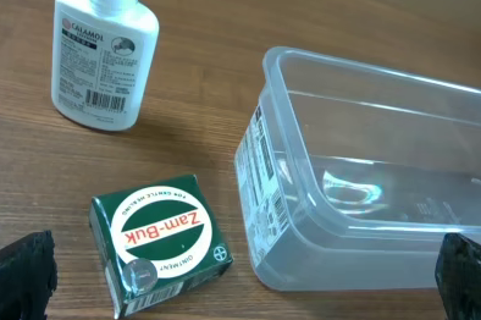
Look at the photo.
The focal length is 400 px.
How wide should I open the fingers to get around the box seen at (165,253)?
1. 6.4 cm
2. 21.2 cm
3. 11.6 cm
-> 1
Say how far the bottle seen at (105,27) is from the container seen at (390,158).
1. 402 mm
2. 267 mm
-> 2
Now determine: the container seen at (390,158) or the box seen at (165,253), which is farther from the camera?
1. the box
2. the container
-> 2
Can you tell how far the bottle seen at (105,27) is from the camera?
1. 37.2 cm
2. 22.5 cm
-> 2
